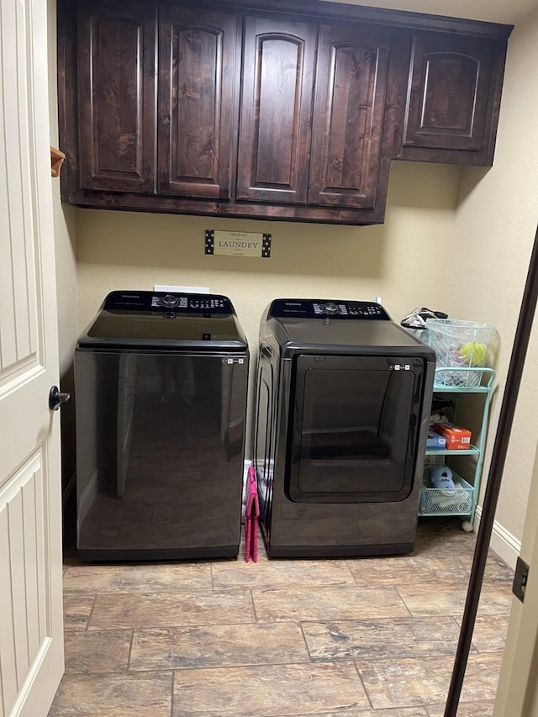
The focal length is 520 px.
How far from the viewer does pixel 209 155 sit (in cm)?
228

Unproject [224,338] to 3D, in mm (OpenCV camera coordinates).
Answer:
(-177, -81, 2076)

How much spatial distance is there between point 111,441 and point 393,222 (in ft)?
5.97

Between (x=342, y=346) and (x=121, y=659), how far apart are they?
133 cm

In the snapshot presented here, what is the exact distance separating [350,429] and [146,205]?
1.33 m

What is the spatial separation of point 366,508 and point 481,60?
2.10 metres

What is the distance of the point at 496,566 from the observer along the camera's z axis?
226 cm

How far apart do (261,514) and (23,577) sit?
4.69 ft

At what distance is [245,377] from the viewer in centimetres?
205

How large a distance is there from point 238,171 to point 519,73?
1315 mm

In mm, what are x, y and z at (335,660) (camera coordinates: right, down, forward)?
(216, 975, 1671)

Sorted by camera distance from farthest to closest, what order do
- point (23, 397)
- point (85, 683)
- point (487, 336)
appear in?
point (487, 336) → point (85, 683) → point (23, 397)

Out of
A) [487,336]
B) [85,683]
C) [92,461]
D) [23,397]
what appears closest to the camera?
[23,397]

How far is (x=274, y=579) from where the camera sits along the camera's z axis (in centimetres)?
209

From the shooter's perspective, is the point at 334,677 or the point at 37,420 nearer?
the point at 37,420

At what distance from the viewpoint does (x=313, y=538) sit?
7.27 ft

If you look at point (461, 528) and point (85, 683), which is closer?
point (85, 683)

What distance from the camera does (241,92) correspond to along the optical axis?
224 cm

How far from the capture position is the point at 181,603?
191 centimetres

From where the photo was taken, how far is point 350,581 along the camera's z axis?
211cm

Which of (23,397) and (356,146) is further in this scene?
(356,146)

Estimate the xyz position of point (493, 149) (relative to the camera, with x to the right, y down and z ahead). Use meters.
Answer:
(1.07, -0.99, 2.46)

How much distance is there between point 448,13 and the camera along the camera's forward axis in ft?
7.38
